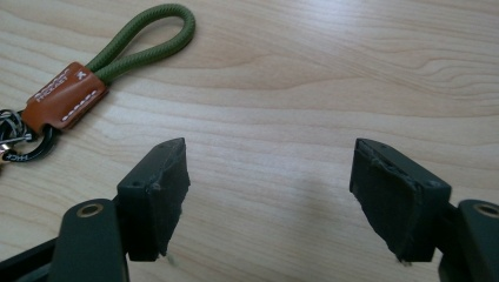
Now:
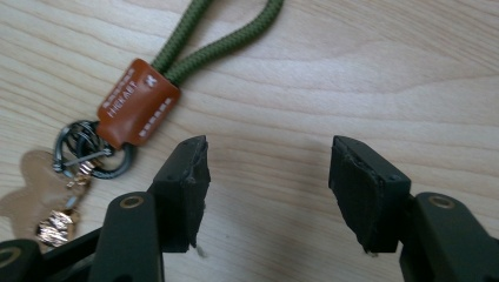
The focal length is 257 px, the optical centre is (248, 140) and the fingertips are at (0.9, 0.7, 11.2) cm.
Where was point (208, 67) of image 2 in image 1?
[133, 73]
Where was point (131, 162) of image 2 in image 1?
[48, 149]
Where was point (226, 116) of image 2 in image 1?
[148, 110]
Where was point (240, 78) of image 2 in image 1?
[159, 81]
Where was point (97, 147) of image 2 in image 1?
[19, 133]
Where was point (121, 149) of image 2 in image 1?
[43, 135]
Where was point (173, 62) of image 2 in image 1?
[103, 66]
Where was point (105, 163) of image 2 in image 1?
[21, 147]
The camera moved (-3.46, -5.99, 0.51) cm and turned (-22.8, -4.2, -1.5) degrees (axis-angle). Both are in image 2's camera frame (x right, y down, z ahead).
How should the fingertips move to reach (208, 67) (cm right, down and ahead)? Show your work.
In image 1: (133, 73)
Lens distortion: small
With the camera's turn undone = (133, 73) rotated by (22.8, 4.2, 1.5) degrees = (137, -55)
Parallax in y = -55 − 67 = -122 px
Pixels from centre = -55 − 140 = -195 px
Depth = (focal length × move down − pixels from centre × move ahead) / parallax = (257 × (-5.99) − (-195) × 0.51) / (-122) = (-1539.43 − (-99.45)) / (-122) = -1439.98 / (-122) = 11.8 cm
Right of the camera = (x − centre x) × depth / focal length = (208 − 248) × 11.8 / 257 = -1.8 cm
Down from the camera = (y − centre y) × depth / focal length = (67 − 140) × 11.8 / 257 = -3.4 cm
From the fingertips = (right, down, depth) − fingertips = (-1.8, -3.4, 11.8) − (0.9, 0.7, 11.2) = (-2.7, -4.1, 0.6) cm
Between the fingers? no
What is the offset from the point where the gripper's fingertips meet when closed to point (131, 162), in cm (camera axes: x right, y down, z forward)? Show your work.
In image 1: (48, 149)
Lens distortion: small
With the camera's turn undone = (48, 149) rotated by (22.8, 4.2, 1.5) degrees = (65, 40)
Parallax in y = 40 − 162 = -122 px
Pixels from centre = 40 − 140 = -100 px
Depth = (focal length × move down − pixels from centre × move ahead) / parallax = (257 × (-5.99) − (-100) × 0.51) / (-122) = (-1539.43 − (-51)) / (-122) = -1488.43 / (-122) = 12.2 cm
Right of the camera = (x − centre x) × depth / focal length = (131 − 248) × 12.2 / 257 = -5.6 cm
Down from the camera = (y − centre y) × depth / focal length = (162 − 140) × 12.2 / 257 = 1.0 cm
From the fingertips = (right, down, depth) − fingertips = (-5.6, 1.0, 12.2) − (0.9, 0.7, 11.2) = (-6.5, 0.3, 1.0) cm
Between the fingers? no
